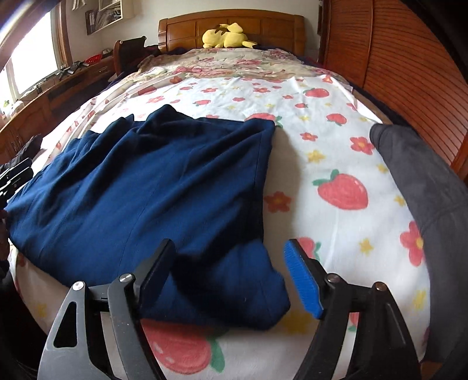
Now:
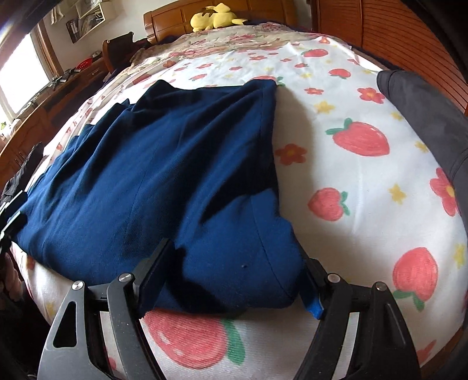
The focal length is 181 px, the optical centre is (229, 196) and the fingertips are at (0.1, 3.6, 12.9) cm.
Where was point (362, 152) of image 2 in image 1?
[342, 205]
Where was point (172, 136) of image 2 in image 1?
[174, 170]
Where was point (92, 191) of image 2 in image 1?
[94, 209]
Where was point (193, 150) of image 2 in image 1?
[192, 188]
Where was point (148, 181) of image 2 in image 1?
[149, 211]
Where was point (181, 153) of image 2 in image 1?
[181, 188]
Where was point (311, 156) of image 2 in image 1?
[295, 206]
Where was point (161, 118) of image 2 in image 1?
[165, 147]
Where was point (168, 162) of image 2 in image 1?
[168, 196]
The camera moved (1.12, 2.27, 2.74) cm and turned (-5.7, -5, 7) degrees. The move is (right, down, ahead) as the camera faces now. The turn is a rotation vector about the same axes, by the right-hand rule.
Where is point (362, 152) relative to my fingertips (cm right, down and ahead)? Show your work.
Match in image 1: (342, 205)
Lens distortion: too large to triangulate
Estimated depth ≈ 15.5 cm
Right of the camera ≈ 14.7 cm
Down from the camera ≈ -5.0 cm
From the fingertips = (right, down, depth) - fingertips = (14.7, -5.0, 15.5) - (0.1, 3.6, 12.9) = (14.6, -8.6, 2.6) cm
Would the fingertips close on that exact spot? no
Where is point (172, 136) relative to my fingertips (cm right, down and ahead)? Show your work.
Match in image 1: (174, 170)
Lens distortion: too large to triangulate
Estimated depth ≈ 18.9 cm
Right of the camera ≈ -6.5 cm
Down from the camera ≈ -6.9 cm
From the fingertips = (right, down, depth) - fingertips = (-6.5, -6.9, 18.9) - (0.1, 3.6, 12.9) = (-6.6, -10.5, 6.0) cm
Would the fingertips close on that exact spot? no
